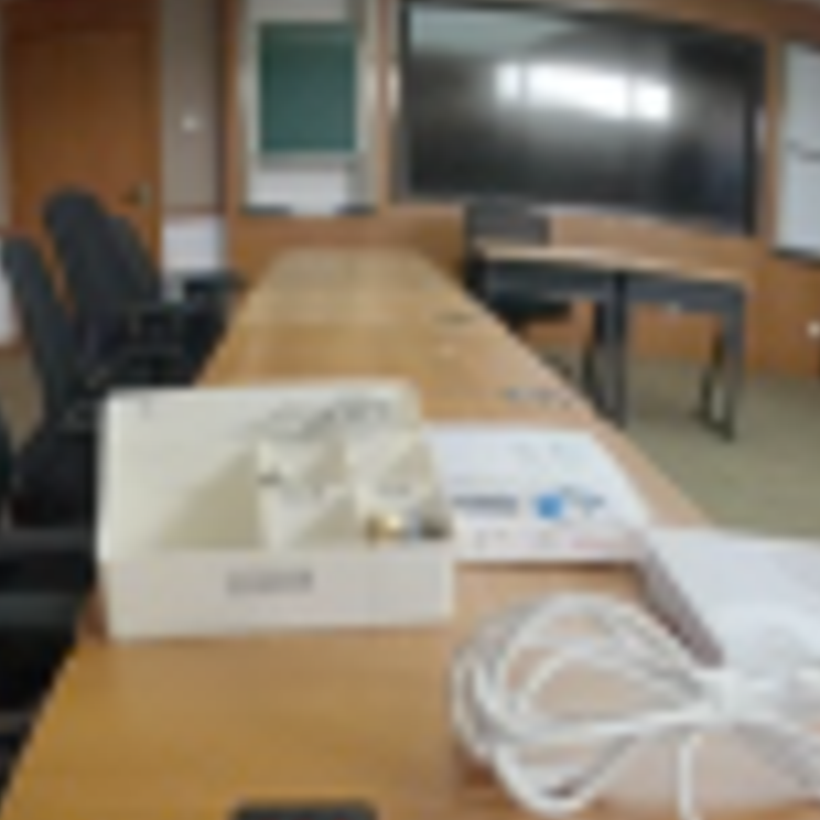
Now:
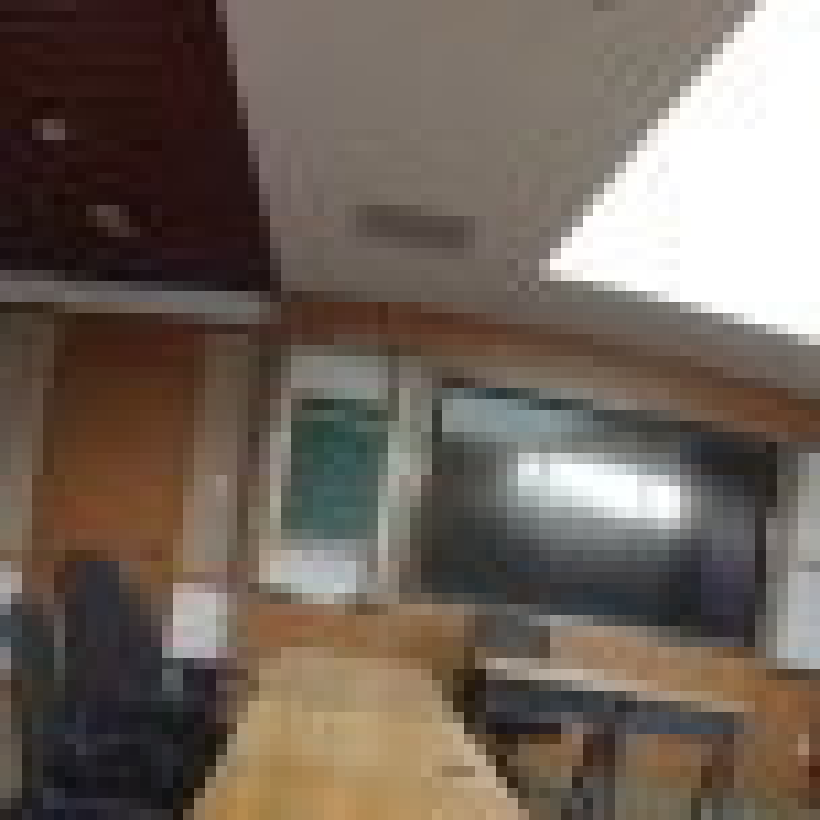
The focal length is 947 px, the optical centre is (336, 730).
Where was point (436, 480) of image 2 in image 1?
[413, 91]
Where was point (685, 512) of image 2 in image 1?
[674, 111]
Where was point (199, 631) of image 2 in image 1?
[194, 253]
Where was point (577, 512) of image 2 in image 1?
[564, 113]
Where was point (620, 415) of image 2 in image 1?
[593, 15]
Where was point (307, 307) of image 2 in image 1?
out of view
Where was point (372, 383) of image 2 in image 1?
[333, 5]
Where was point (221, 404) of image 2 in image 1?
[182, 48]
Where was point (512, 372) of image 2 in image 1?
out of view
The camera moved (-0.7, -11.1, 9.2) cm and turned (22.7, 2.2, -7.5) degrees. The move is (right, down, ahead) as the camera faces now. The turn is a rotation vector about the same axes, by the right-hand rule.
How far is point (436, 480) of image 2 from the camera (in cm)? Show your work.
In image 1: (413, 91)
Lens distortion: too large to triangulate
Depth by eye ≈ 541.7 cm
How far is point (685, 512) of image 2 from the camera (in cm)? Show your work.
In image 1: (674, 111)
Lens distortion: too large to triangulate
Depth by eye ≈ 546.5 cm
